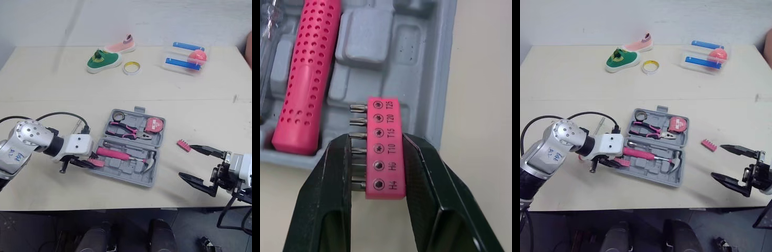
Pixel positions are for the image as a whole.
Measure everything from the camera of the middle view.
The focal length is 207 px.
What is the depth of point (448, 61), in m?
0.101
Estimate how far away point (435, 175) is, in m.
0.064
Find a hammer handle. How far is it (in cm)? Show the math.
Position in the image: (309, 74)
Endpoints: (289, 72), (328, 78)
Span in pixels = √((328 - 289)² + (78 - 72)²) = 39 px
Actual span ≈ 2.1 cm
Depth = focal length · actual span / span in pixels = 207 · 2.1 / 39 = 11.1 cm
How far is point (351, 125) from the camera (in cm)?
10.6
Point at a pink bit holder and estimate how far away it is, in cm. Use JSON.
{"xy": [384, 152], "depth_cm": 8.8}
